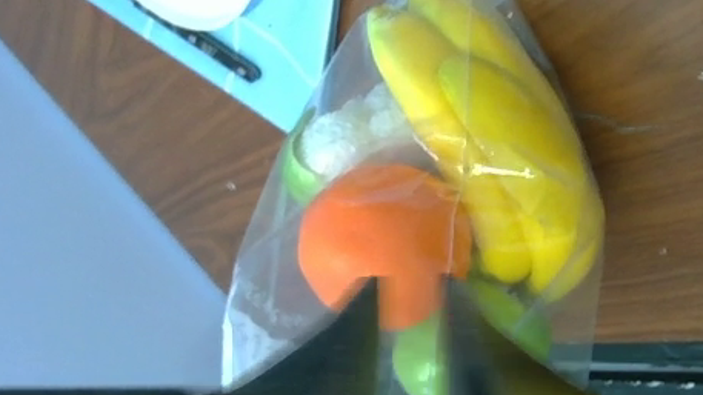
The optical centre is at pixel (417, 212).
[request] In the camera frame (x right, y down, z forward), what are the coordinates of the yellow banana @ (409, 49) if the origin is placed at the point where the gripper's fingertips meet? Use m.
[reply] [-0.002, -0.090, 0.120]
